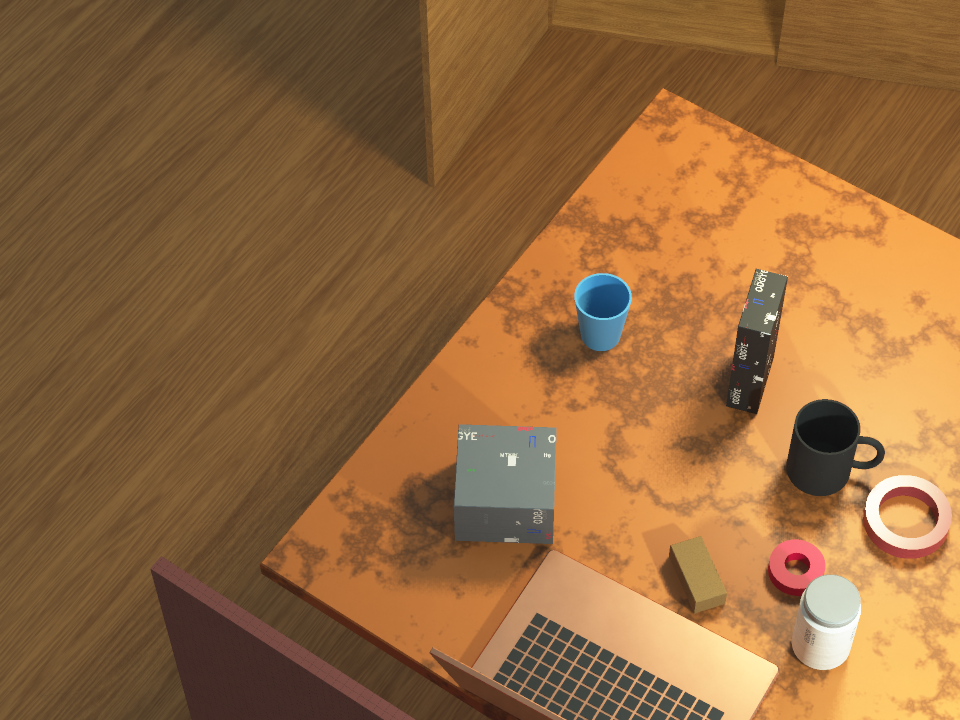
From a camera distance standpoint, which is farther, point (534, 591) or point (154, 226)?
point (154, 226)

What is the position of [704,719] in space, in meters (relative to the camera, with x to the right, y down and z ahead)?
(0.271, 0.433, 2.735)

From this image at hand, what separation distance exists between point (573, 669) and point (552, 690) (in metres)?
0.038

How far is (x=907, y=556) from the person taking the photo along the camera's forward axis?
9.392 ft

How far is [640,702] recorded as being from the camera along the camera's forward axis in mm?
2748

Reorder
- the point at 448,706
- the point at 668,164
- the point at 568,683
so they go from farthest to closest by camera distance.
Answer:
the point at 448,706
the point at 668,164
the point at 568,683

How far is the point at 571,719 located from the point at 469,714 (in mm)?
841

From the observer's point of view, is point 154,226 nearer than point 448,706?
No

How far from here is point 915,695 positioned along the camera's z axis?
276.3cm

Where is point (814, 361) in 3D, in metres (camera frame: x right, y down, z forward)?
(0.448, 0.002, 3.035)

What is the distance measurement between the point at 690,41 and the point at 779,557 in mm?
1692

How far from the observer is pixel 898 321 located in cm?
307.0

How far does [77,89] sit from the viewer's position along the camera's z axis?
4.278 meters

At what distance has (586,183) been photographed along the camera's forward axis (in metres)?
3.206

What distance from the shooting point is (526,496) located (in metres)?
2.821

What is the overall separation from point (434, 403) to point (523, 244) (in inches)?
43.42

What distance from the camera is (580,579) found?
9.325 feet
